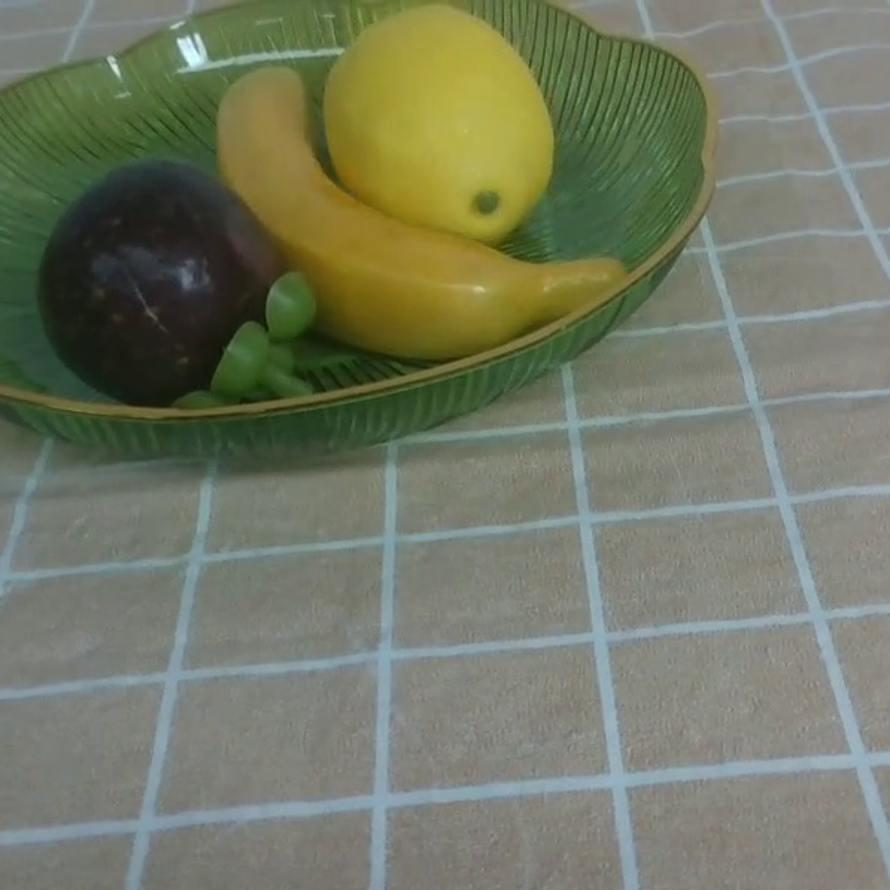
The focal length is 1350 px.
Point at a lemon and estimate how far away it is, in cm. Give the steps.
Location: (437, 124)
Edges: (333, 66), (550, 175)
Apparent size = sqrt((550 - 333)^2 + (175 - 66)^2) = 243 px
Physical size: about 7.0 cm
Depth = focal length * physical size / apparent size = 1350 * 7.0 / 243 = 38.9 cm
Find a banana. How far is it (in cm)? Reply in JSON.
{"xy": [425, 295], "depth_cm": 35.9}
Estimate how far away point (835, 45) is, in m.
0.501
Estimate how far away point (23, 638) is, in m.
0.319
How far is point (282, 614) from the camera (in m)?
0.315
